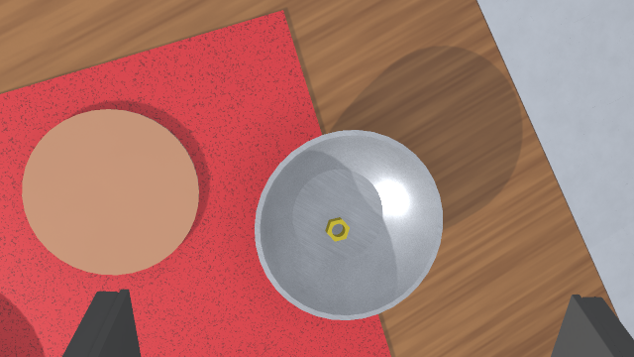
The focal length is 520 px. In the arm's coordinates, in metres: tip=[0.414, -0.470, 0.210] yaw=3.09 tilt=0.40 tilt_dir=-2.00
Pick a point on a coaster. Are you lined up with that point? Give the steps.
Coaster: at (110, 191)
Where the gripper would land: (266, 188)
Error right in the picture ≈ -0.088 m
Error up in the picture ≈ -0.007 m
Picture right, in the arm's axes = (cos(yaw), sin(yaw)) = (cos(3.09), sin(3.09)) = (-0.999, 0.052)
Picture up, in the arm's axes = (-sin(yaw), cos(yaw)) = (-0.052, -0.999)
Move = error right · picture right + error up · picture up = -0.088 · (-0.999, 0.052) + (-0.007) · (-0.052, -0.999) = (0.088, 0.002) m
New position = tip + move = (0.414, -0.470) + (0.088, 0.002) = (0.502, -0.468) m
Distance to move = √(0.088² + 0.002²) = 0.088 m
Lined up (within 0.02 m)? 0.088 ≥ 0.02, so no
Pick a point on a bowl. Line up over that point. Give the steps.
Bowl: at (374, 216)
Where the gripper would land: (266, 188)
Error right in the picture ≈ 0.073 m
Error up in the picture ≈ -0.023 m
Picture right, in the arm's axes = (cos(yaw), sin(yaw)) = (cos(3.09), sin(3.09)) = (-0.999, 0.052)
Picture up, in the arm's axes = (-sin(yaw), cos(yaw)) = (-0.052, -0.999)
Move = error right · picture right + error up · picture up = 0.073 · (-0.999, 0.052) + (-0.023) · (-0.052, -0.999) = (-0.072, 0.027) m
New position = tip + move = (0.414, -0.470) + (-0.072, 0.027) = (0.342, -0.443) m
Distance to move = √((-0.072)² + 0.027²) = 0.077 m
Lined up before the move (within 0.02 m)? 0.077 ≥ 0.02, so no
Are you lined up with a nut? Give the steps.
Nut: at (342, 234)
Where the gripper would land: (266, 188)
Error right in the picture ≈ 0.051 m
Error up in the picture ≈ -0.033 m
Picture right, in the arm's axes = (cos(yaw), sin(yaw)) = (cos(3.09), sin(3.09)) = (-0.999, 0.052)
Picture up, in the arm's axes = (-sin(yaw), cos(yaw)) = (-0.052, -0.999)
Move = error right · picture right + error up · picture up = 0.051 · (-0.999, 0.052) + (-0.033) · (-0.052, -0.999) = (-0.049, 0.036) m
New position = tip + move = (0.414, -0.470) + (-0.049, 0.036) = (0.365, -0.434) m
Distance to move = √((-0.049)² + 0.036²) = 0.061 m
Lined up (within 0.02 m)? 0.061 ≥ 0.02, so no
